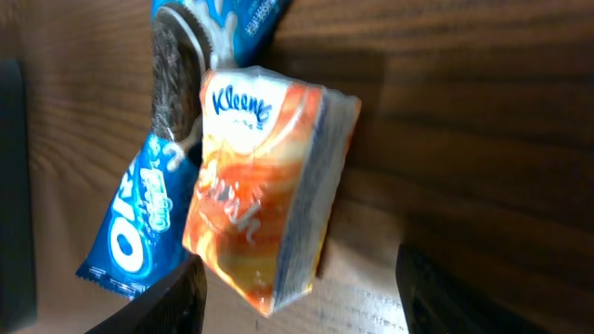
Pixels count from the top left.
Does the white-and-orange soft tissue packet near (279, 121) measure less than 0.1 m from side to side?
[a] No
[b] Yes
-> b
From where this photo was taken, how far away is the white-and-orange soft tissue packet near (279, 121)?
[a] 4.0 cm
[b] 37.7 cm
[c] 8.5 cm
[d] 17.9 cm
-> c
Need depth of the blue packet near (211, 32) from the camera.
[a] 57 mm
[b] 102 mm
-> b
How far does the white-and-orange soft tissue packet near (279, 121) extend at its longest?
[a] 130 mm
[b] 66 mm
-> b
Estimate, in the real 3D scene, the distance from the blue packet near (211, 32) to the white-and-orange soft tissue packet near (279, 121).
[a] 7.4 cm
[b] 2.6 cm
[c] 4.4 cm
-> c
